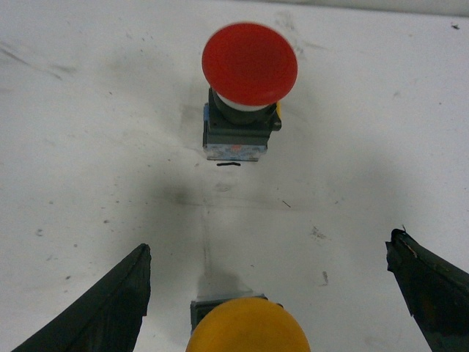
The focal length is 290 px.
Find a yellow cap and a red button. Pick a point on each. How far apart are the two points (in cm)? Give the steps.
Yellow cap: pixel (250, 324), depth ≈ 8.7 cm
Red button: pixel (250, 65), depth ≈ 11.4 cm
Gap in the image plane ≈ 8.8 cm
Depth gap = 11.4 - 8.7 = 2.7 cm
Distance = √(gap in the image plane² + depth gap²) = √(8.8² + 2.7²) = 9.2 cm
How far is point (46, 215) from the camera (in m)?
0.162
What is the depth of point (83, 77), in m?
0.189
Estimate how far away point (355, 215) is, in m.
0.181
